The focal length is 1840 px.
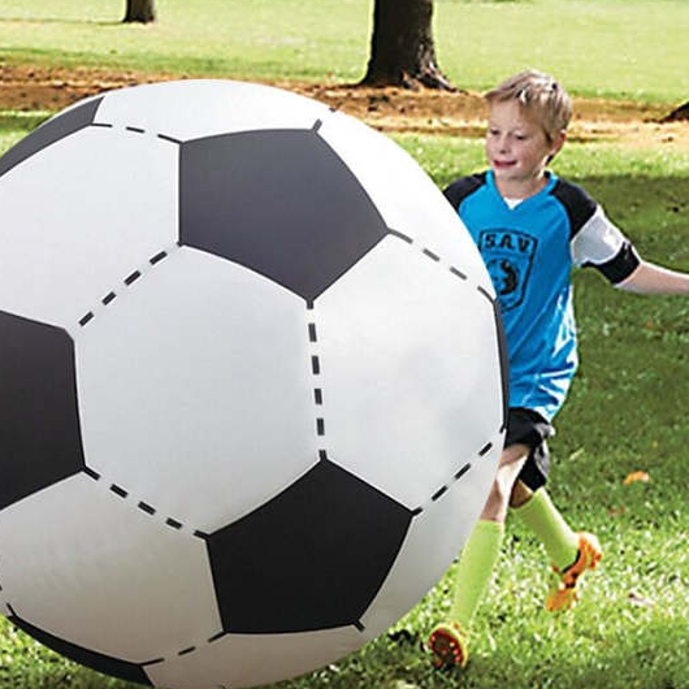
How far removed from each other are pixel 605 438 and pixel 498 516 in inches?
98.3

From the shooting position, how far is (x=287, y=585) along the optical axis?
4049 mm

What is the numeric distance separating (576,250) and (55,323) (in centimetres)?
175

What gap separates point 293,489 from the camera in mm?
3948

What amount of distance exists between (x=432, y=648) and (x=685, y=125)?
43.2ft

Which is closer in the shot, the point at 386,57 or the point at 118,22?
the point at 386,57

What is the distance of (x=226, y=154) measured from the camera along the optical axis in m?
4.17

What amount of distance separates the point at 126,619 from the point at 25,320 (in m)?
0.70

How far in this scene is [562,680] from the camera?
16.1 feet

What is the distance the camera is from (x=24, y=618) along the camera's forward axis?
13.9 ft

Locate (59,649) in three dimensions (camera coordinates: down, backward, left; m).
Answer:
(0.71, -4.30, 0.67)

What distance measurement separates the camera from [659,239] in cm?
1150

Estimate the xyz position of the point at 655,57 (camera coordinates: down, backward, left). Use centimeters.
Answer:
(-422, -2714, -459)

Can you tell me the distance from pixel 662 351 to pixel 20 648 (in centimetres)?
459

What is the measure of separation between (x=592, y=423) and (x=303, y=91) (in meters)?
12.5

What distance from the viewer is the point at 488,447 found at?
4.35m

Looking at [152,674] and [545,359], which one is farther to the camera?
[545,359]

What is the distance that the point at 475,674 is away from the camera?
493cm

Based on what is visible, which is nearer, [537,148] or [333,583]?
[333,583]

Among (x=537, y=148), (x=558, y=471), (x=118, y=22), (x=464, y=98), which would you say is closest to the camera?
(x=537, y=148)

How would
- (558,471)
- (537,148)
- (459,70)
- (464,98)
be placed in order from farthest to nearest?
(459,70) > (464,98) > (558,471) > (537,148)

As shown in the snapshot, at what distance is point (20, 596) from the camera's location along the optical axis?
416cm

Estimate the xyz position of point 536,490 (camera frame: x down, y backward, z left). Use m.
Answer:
(0.42, -5.30, -0.55)
